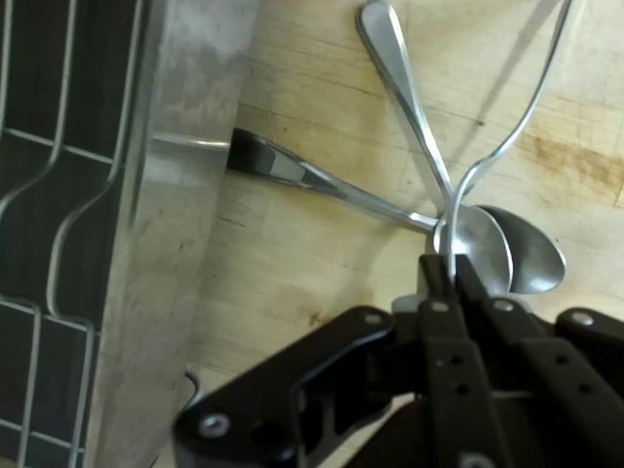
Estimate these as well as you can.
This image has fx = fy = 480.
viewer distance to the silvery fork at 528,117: 23 cm
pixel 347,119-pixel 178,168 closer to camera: Pixel 178,168
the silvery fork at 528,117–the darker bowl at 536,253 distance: 7 cm
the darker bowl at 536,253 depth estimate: 23 cm
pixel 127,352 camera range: 18 cm
